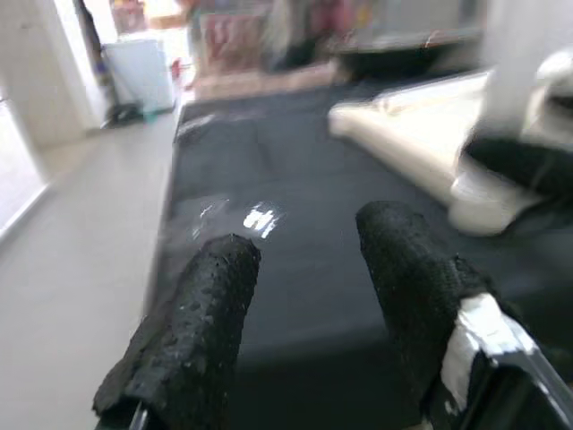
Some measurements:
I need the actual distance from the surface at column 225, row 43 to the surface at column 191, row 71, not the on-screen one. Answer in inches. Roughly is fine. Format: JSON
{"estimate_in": 6}

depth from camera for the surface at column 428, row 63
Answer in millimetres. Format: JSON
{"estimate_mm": 931}

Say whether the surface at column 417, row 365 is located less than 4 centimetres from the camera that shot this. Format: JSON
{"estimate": false}

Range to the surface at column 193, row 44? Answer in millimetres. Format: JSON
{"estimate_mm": 1106}

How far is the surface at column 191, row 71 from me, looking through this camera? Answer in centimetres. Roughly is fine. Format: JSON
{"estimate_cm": 116}

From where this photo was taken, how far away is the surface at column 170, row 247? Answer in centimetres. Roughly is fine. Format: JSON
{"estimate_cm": 34}

